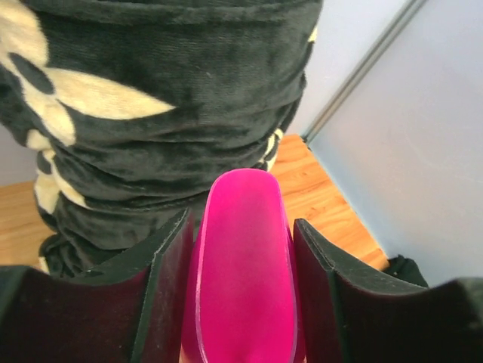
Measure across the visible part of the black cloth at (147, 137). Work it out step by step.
True span ≈ 30.1 cm
Opposite edges: (15, 137), (281, 137)
Apparent span = 281 - 15 = 266 px
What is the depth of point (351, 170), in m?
0.944
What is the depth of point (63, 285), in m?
0.042
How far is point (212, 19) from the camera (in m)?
0.207
